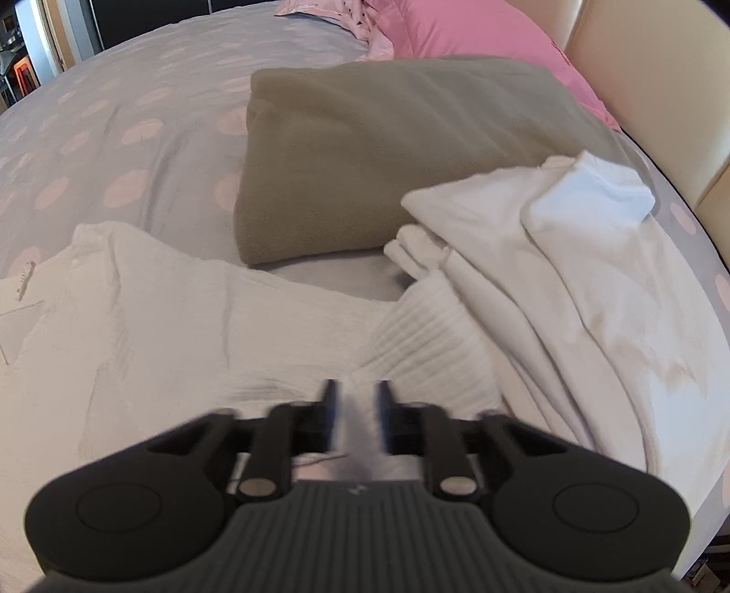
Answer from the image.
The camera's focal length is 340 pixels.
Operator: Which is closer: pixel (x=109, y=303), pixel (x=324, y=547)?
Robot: pixel (x=324, y=547)
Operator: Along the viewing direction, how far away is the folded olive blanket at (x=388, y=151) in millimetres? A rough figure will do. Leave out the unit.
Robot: 270
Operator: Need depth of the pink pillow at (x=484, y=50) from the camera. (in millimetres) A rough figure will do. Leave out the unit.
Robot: 390
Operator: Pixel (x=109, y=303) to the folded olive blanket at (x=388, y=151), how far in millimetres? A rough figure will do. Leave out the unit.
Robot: 285
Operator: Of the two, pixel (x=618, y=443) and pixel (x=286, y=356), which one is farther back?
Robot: pixel (x=286, y=356)
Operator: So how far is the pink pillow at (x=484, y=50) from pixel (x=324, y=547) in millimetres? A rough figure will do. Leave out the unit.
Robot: 588
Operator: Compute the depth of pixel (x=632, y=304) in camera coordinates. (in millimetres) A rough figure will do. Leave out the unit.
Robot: 170
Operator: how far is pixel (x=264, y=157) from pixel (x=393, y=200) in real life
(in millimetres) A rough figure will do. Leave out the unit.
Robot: 115
